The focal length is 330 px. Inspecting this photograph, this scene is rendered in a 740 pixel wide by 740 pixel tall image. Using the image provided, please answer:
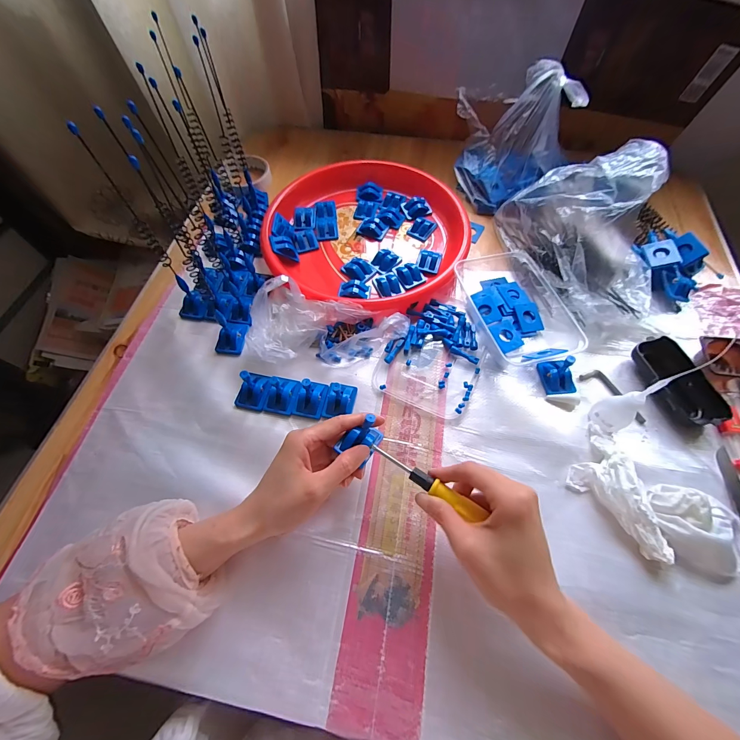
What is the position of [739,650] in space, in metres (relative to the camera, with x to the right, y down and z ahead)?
(0.322, 0.244, 0.291)

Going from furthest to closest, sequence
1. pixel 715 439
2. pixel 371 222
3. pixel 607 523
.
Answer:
pixel 371 222
pixel 715 439
pixel 607 523

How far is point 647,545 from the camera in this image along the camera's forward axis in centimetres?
31.1

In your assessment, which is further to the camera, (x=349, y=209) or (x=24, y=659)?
(x=349, y=209)

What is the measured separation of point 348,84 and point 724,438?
0.80 meters

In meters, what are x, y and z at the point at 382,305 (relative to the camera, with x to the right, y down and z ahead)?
(0.016, -0.084, 0.440)

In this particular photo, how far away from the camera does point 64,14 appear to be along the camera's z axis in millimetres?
637

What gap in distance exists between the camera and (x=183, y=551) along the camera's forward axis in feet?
0.91

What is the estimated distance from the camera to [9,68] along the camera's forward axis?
705 mm

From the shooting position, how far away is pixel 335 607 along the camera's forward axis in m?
0.30

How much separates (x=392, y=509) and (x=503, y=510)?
0.419 ft

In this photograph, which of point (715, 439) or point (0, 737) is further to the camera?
point (715, 439)

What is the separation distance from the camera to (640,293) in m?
0.43

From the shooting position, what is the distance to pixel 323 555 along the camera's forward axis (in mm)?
321

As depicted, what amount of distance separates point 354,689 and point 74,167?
124.7 centimetres

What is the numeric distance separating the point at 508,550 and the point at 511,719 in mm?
144

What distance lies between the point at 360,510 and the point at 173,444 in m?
0.22

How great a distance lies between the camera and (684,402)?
0.40 m

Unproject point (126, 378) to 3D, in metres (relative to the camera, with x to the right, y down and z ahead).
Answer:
(-0.304, 0.010, 0.418)

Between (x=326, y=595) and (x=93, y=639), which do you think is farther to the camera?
(x=326, y=595)

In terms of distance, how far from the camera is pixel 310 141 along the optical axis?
65.3cm

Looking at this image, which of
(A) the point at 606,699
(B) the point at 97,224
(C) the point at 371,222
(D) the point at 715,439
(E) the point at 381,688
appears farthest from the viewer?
(B) the point at 97,224

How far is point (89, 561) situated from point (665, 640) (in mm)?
487
